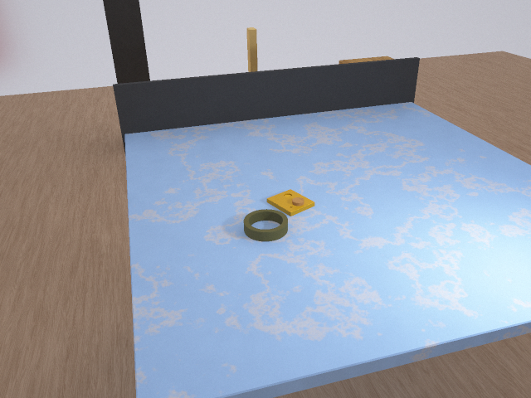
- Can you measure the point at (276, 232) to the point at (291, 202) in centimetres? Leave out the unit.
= 15
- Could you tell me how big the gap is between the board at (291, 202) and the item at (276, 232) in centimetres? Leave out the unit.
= 3
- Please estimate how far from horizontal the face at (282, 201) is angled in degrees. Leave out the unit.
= 1
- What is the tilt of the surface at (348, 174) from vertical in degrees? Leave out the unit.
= 90
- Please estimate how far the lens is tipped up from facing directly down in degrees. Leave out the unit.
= 61
